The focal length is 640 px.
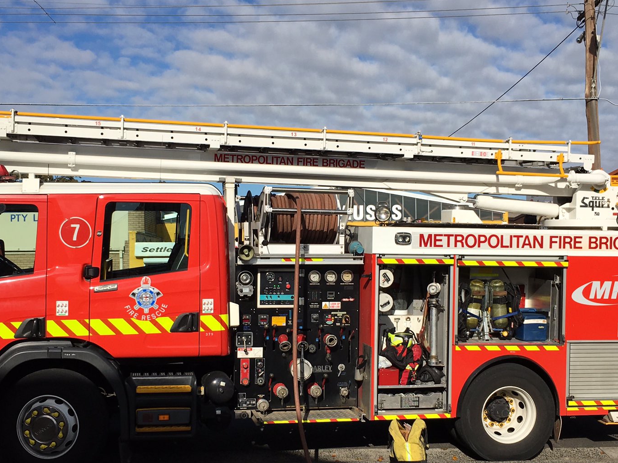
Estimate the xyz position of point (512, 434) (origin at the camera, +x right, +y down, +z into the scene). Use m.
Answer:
(2.17, 2.17, 6.96)

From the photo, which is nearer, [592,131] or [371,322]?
[371,322]

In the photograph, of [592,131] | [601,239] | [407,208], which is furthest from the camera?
[592,131]

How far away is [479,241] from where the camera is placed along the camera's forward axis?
683 centimetres

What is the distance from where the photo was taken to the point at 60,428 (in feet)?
19.3

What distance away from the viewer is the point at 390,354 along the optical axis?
663 cm

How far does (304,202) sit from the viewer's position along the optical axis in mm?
6586

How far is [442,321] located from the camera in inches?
272

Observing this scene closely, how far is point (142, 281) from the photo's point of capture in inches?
237

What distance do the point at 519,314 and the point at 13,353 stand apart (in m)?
5.17

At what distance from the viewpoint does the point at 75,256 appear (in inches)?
235

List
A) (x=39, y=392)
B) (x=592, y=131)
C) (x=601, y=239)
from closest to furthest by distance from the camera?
(x=39, y=392) → (x=601, y=239) → (x=592, y=131)

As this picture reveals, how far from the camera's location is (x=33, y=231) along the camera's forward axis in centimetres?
596

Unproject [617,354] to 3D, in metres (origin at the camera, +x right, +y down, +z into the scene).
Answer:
(3.32, 1.32, 7.07)

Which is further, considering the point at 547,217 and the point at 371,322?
the point at 547,217

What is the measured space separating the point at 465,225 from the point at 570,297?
1376 millimetres

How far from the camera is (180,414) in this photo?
19.7 feet

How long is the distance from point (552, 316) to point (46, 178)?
223 inches

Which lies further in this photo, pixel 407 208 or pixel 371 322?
pixel 407 208

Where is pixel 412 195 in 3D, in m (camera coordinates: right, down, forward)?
(1.25, -0.44, 7.90)

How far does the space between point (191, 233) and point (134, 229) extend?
54 centimetres

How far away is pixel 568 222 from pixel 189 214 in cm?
453

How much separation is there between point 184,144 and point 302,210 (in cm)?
155
